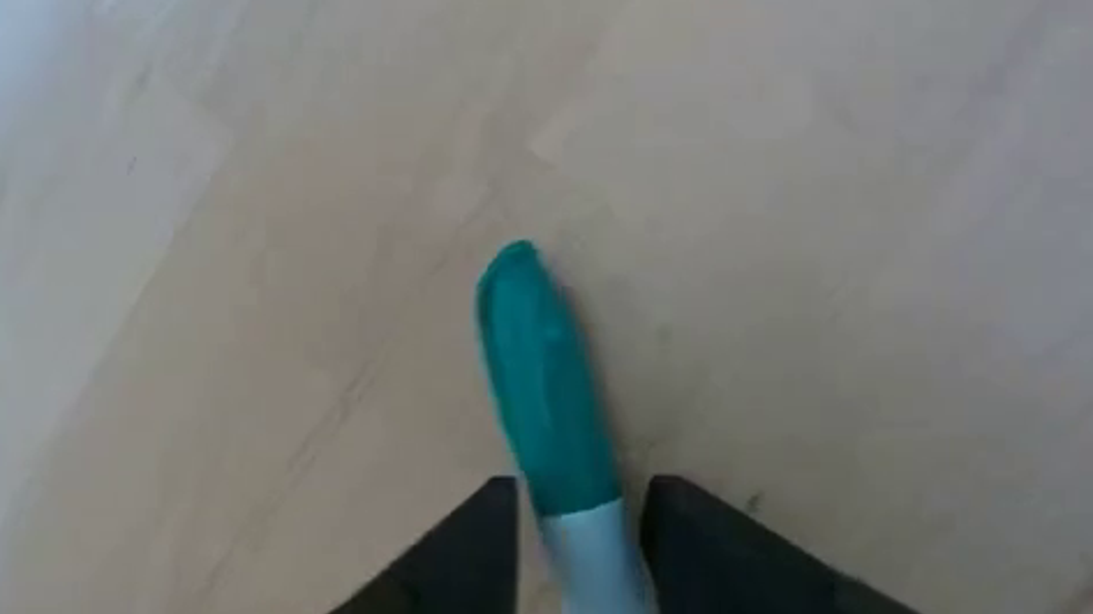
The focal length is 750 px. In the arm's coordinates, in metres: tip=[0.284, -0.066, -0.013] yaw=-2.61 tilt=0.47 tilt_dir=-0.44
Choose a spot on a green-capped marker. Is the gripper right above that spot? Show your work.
Green-capped marker: at (546, 405)
Going straight down, the gripper lands at: (563, 507)
Gap right in the image: about 0.001 m
Gap up in the image: about 0.015 m
Image right, in the arm's axes = (cos(yaw), sin(yaw)) = (cos(-2.61), sin(-2.61)) = (-0.862, -0.507)
Image up, in the arm's axes = (-sin(yaw), cos(yaw)) = (0.507, -0.862)
Move = gap right * image right + gap up * image up = 0.001 * (-0.862, -0.507) + 0.015 * (0.507, -0.862) = (0.007, -0.013) m
Goal = tip + move = (0.284, -0.066) + (0.007, -0.013) = (0.291, -0.079) m
Distance to move = sqrt(0.007^2 + (-0.013)^2) = 0.015 m
Lined up (within 0.02 m)? 0.015 < 0.02, so yes
